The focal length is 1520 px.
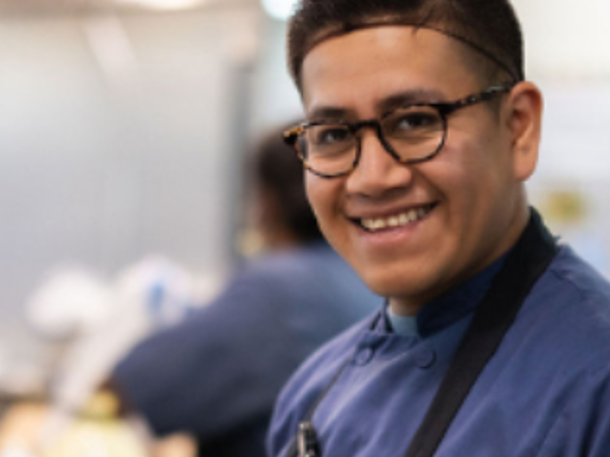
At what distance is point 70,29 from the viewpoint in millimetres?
5749

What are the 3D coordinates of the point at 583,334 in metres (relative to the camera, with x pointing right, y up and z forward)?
(0.24, -0.09, 1.27)

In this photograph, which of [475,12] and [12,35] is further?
[12,35]

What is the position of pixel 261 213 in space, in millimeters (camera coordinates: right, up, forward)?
(-97, 34, 3440)

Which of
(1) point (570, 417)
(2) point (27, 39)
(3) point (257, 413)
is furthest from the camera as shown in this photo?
(2) point (27, 39)

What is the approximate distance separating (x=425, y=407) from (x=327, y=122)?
0.27 metres

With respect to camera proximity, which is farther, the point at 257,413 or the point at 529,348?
the point at 257,413

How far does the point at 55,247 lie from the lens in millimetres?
5767

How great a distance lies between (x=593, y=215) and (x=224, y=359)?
1882 mm

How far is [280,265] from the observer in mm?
3276

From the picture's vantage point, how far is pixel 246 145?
5.99 m

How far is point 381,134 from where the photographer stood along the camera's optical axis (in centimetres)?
134

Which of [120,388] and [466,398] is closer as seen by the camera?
[466,398]

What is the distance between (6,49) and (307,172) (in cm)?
449

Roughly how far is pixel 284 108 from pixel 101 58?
81.7 inches

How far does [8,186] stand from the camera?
228 inches

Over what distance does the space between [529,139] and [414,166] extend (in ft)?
0.48

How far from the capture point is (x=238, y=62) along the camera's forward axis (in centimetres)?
577

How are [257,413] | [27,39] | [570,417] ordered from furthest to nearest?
[27,39]
[257,413]
[570,417]

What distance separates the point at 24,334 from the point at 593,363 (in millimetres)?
4656

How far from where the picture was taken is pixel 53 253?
5763 mm

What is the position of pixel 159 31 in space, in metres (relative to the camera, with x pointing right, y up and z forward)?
(-0.54, 0.73, 5.72)

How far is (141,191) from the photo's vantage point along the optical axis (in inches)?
228
